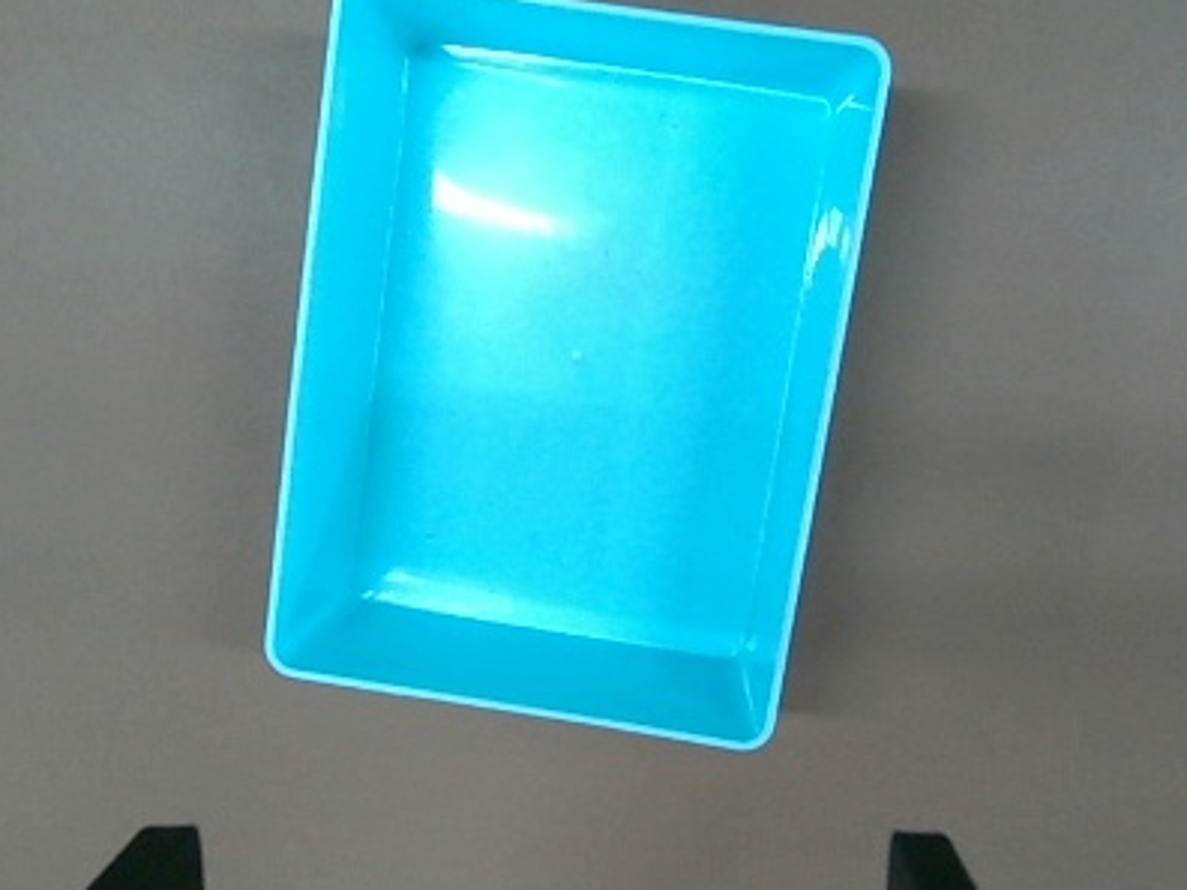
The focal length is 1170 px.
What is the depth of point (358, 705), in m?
0.650
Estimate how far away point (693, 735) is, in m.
0.546
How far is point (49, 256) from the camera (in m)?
0.620
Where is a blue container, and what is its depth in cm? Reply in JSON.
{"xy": [568, 418], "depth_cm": 62.0}
